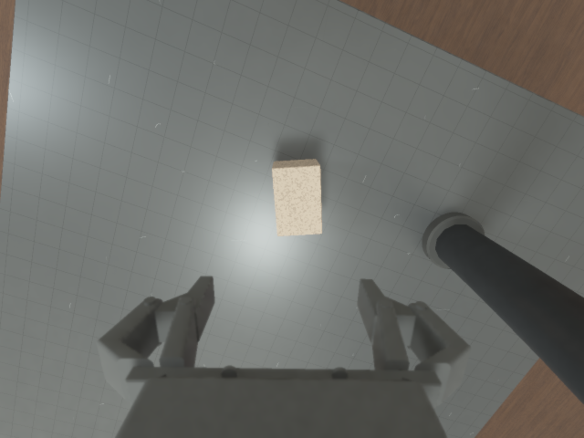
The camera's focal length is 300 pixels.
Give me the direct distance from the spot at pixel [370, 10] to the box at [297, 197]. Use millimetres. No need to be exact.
999 mm

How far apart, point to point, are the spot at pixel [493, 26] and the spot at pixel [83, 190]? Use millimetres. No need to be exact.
1366 mm

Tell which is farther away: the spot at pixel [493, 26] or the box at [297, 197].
the spot at pixel [493, 26]

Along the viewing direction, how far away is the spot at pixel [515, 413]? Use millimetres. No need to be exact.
1699 mm

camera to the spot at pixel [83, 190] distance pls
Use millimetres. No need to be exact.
440 mm

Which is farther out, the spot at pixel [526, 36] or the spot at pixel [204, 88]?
the spot at pixel [526, 36]

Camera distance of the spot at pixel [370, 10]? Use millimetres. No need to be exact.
1044 mm

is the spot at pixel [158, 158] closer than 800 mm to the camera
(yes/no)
yes

